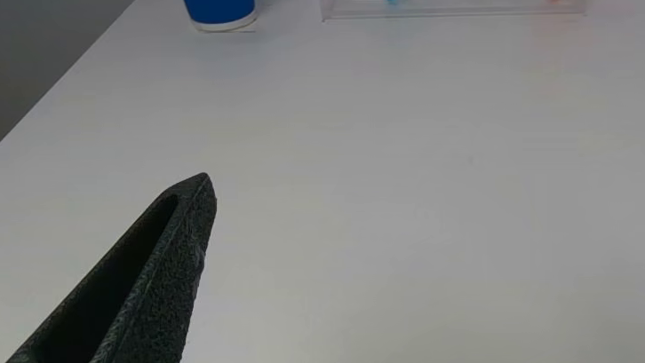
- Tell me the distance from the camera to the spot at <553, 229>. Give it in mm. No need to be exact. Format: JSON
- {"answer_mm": 294}
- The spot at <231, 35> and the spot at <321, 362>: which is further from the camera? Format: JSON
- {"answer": "spot at <231, 35>"}
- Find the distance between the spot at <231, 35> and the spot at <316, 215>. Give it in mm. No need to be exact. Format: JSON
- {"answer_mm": 257}
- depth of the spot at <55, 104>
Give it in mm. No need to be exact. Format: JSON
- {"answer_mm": 460}
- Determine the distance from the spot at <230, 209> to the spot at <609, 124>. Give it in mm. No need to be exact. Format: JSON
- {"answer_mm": 249}
